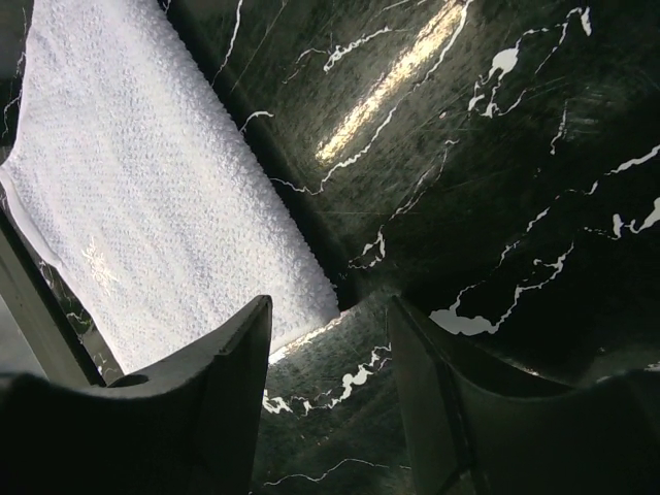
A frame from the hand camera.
Q1. From the camera's point of view, is the surface at (282, 85) or the surface at (402, 377) farther away?
[A] the surface at (282, 85)
[B] the surface at (402, 377)
A1. [A] the surface at (282, 85)

Q2. From the camera's point of view, is the surface at (231, 31) or the surface at (459, 266) farther away?
[A] the surface at (231, 31)
[B] the surface at (459, 266)
A2. [A] the surface at (231, 31)

Q3. From the camera's point of view, is the surface at (27, 157) or the surface at (55, 90) farther away?
[A] the surface at (27, 157)
[B] the surface at (55, 90)
A3. [A] the surface at (27, 157)

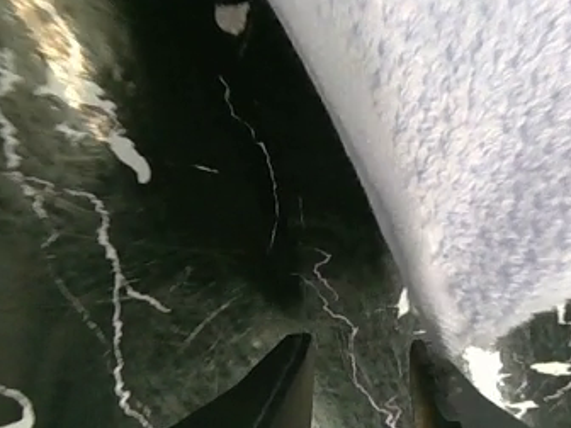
Q4. From the camera's point of view, is the surface at (248, 292) or the surface at (237, 26) farther away?
[A] the surface at (237, 26)
[B] the surface at (248, 292)
A4. [B] the surface at (248, 292)

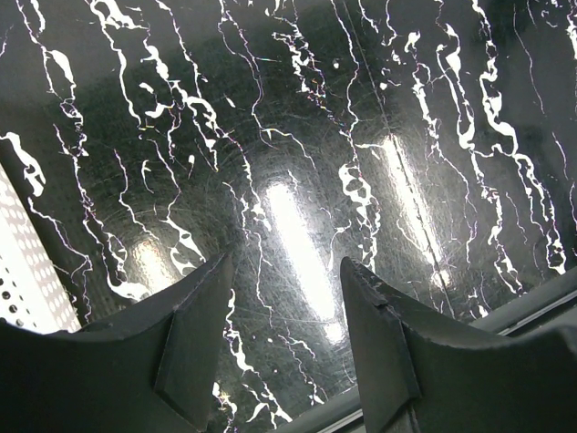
Q5. From the camera's point of view, is the surface at (328, 363) or the surface at (77, 170) farther away?
[A] the surface at (77, 170)
[B] the surface at (328, 363)
A5. [B] the surface at (328, 363)

